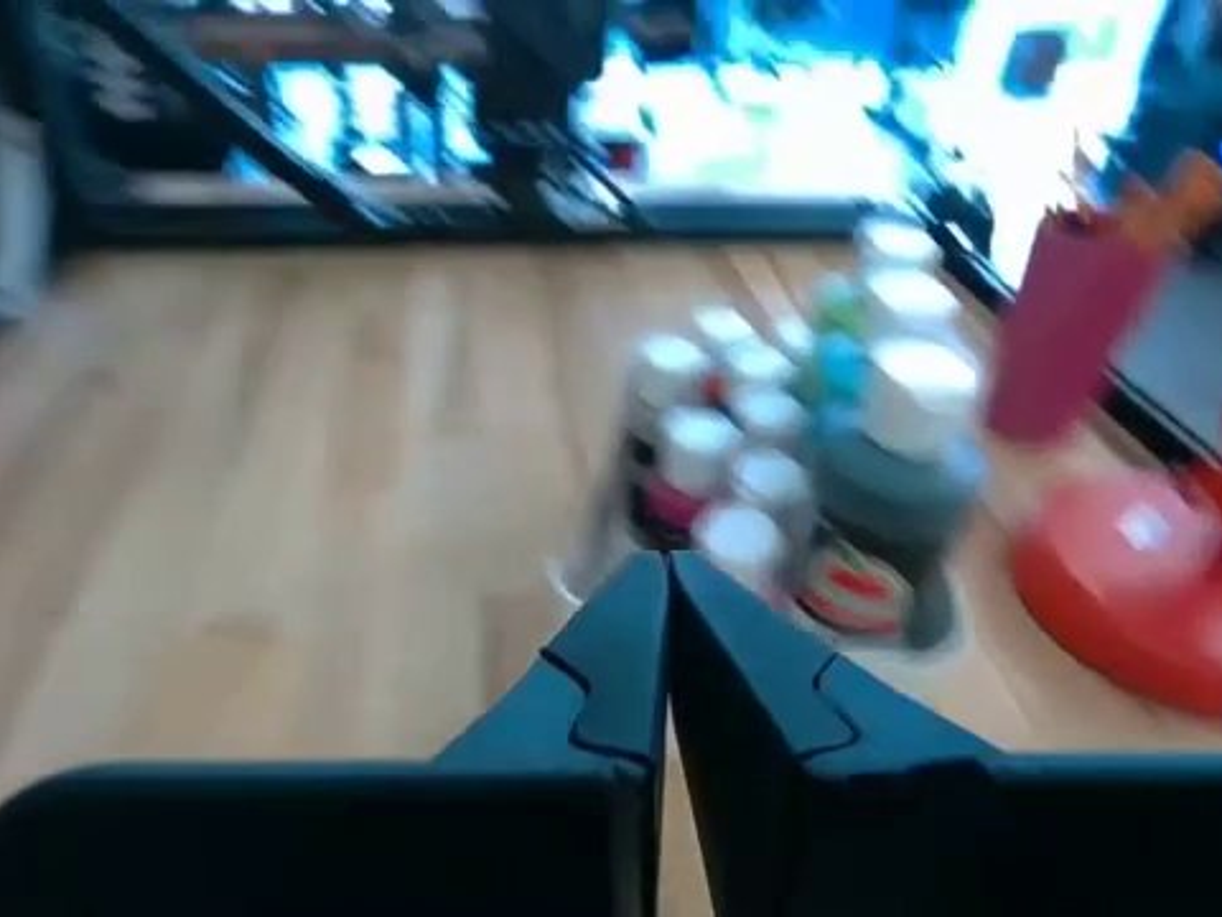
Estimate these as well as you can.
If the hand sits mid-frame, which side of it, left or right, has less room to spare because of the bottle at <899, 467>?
Right

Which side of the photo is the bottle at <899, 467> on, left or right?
Right

